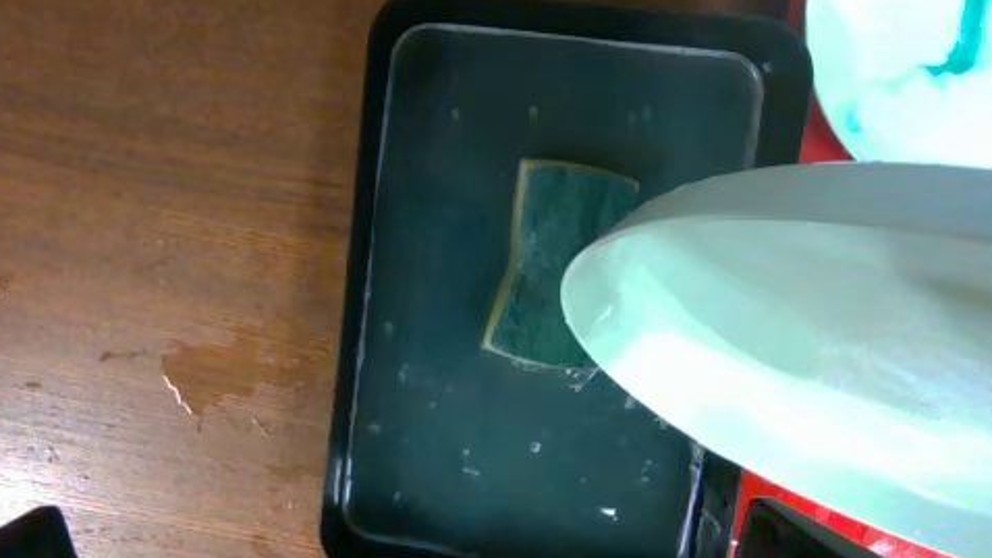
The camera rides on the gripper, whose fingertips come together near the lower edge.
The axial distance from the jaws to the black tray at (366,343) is 225 millimeters.
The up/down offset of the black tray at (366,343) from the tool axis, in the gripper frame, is 96 millimeters down.
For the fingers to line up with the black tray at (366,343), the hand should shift 23 millimeters left.
